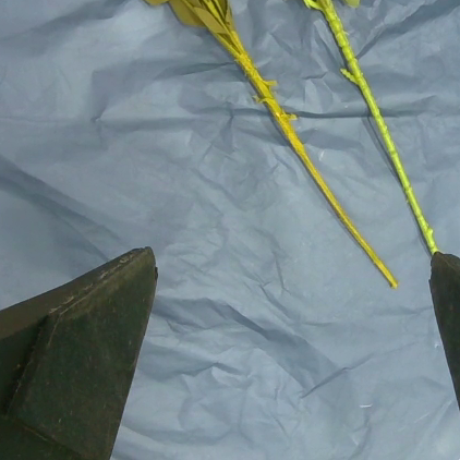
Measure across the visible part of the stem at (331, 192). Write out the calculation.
Actual span ≈ 19.8 cm
Opposite edges: (228, 38), (395, 287)
Apparent span = √((395 − 228)² + (287 − 38)²) = 300 px
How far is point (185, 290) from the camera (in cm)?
29.6
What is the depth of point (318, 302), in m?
0.320
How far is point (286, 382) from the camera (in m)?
0.314
